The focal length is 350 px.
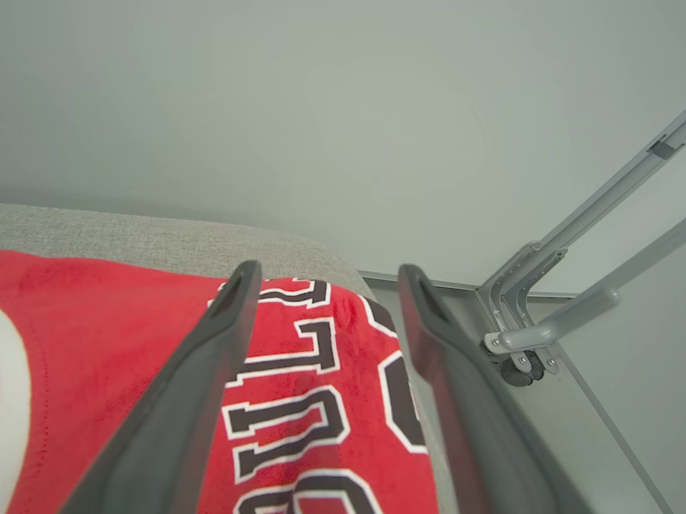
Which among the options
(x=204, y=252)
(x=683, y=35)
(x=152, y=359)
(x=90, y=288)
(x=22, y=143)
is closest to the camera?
(x=152, y=359)

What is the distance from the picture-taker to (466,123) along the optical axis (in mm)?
512

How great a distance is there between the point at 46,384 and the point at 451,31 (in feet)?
1.606

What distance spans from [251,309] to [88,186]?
1.623 feet

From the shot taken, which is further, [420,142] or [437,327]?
[420,142]

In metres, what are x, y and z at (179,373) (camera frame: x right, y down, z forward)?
(-0.033, 0.023, 0.068)

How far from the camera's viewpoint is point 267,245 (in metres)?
0.264

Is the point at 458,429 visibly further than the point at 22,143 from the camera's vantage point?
No

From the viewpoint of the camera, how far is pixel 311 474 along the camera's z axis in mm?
140

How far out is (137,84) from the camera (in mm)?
373

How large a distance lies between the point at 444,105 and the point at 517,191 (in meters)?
0.261

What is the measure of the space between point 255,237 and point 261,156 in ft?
0.831

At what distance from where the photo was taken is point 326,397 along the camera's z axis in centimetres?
15.8

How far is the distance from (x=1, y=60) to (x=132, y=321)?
386 millimetres

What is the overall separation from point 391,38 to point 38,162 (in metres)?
0.457

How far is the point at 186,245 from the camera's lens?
229 mm

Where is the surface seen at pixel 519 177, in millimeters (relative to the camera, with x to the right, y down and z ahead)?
(312, -142, 618)

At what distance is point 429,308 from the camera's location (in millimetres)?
88

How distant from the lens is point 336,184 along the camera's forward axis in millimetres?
551

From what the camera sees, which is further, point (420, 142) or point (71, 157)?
point (420, 142)

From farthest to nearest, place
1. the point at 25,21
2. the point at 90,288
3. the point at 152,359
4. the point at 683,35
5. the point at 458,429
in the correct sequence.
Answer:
the point at 683,35 → the point at 25,21 → the point at 90,288 → the point at 152,359 → the point at 458,429

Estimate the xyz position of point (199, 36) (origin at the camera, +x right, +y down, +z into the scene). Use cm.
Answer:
(-15.1, -23.2, 35.3)

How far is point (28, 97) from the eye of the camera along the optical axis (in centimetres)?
35.2
